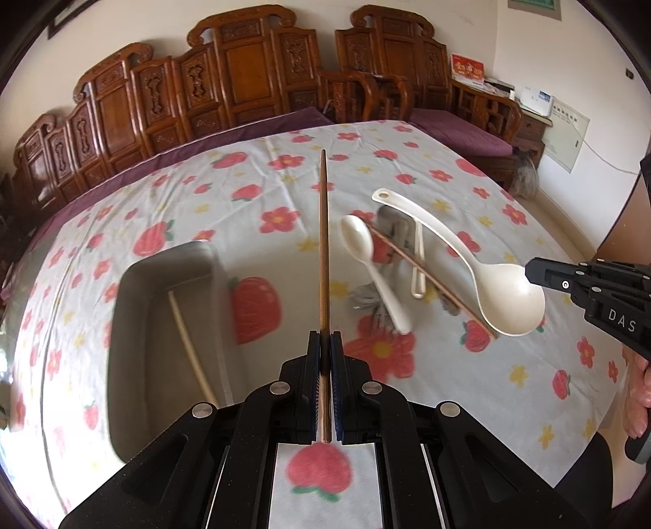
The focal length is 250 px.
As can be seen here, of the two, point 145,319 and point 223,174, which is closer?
point 145,319

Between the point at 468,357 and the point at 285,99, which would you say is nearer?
the point at 468,357

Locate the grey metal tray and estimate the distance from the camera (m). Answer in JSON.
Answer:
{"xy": [134, 285], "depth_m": 0.221}

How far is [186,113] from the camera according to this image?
85.4 cm

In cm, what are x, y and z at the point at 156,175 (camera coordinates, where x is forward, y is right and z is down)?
(47.4, -41.4, -24.7)

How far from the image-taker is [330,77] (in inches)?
30.77

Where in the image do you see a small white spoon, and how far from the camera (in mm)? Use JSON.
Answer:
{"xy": [374, 269], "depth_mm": 261}

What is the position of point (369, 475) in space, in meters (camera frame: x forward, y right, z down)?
(0.145, 0.034, 0.152)

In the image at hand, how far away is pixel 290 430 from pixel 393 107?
0.976m

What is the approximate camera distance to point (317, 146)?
478 mm

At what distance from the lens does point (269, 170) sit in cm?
41.8

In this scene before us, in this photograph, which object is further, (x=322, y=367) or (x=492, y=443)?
(x=322, y=367)

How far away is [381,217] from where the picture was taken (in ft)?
0.987

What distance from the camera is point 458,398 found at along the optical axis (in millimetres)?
177

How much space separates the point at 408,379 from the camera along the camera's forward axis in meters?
0.194

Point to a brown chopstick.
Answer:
(324, 244)

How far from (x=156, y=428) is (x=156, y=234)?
0.290m

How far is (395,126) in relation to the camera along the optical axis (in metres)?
0.568

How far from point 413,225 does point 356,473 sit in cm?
27.5

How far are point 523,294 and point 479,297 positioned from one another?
0.039m
